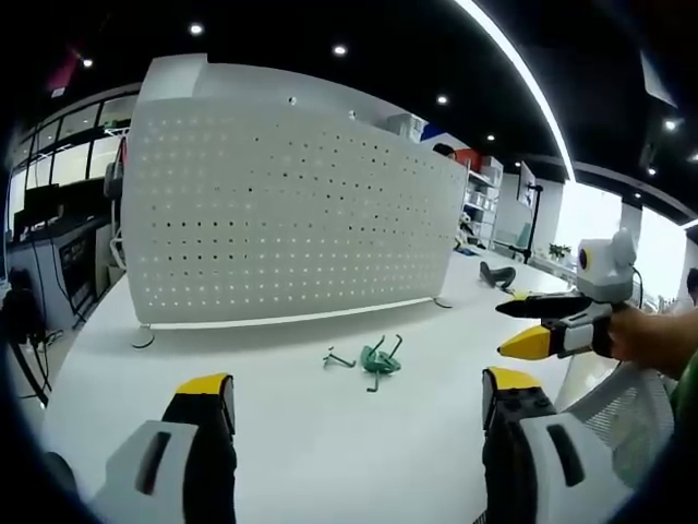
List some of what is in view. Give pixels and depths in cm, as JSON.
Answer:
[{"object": "perforated white mounting plate", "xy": [284, 207], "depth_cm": 33.9}, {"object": "smooth white table", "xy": [293, 437], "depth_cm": 19.0}]

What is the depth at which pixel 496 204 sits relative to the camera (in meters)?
4.073

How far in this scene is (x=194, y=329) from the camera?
0.317m

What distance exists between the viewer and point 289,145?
30.7 centimetres

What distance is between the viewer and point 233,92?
180.4 cm

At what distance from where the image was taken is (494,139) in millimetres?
3533

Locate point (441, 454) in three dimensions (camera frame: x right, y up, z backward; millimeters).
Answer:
(97, -208, -180)

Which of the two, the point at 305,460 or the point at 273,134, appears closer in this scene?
the point at 305,460

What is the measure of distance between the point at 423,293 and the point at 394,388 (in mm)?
337

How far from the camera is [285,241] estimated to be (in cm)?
35.9

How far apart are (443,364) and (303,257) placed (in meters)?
0.301

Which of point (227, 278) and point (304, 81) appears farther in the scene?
point (304, 81)

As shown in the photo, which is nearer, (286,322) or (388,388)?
(388,388)

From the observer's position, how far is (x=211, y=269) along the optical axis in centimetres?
31.0

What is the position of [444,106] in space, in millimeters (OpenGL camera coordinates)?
(1482, 2656, -2910)

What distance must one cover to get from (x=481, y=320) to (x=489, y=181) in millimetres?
4388

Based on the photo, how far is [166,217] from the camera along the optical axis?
0.813 feet

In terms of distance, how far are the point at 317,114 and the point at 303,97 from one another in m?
2.765
